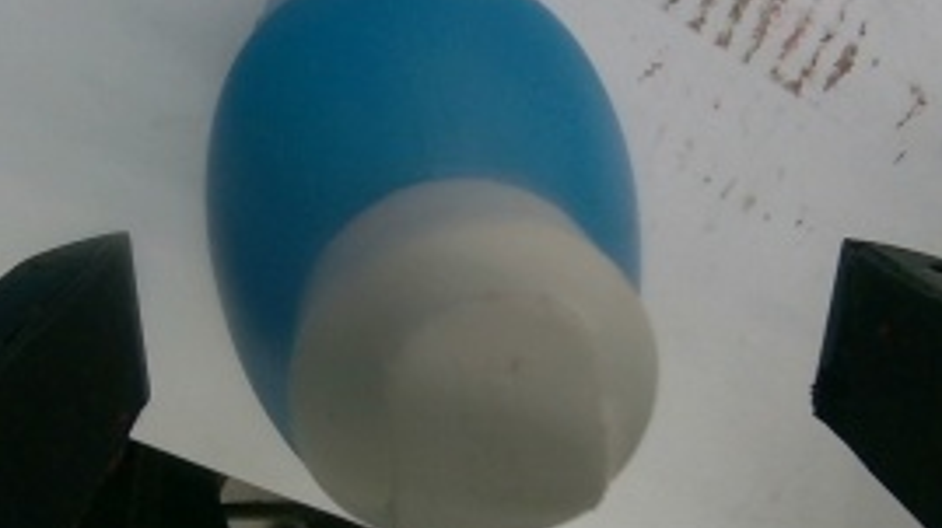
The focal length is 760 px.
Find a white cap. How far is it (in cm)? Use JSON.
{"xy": [471, 372], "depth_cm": 5.4}
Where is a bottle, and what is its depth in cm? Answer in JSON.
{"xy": [425, 225], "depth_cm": 6.2}
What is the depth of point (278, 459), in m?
0.28
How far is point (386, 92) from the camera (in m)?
0.07
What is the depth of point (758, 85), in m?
0.26
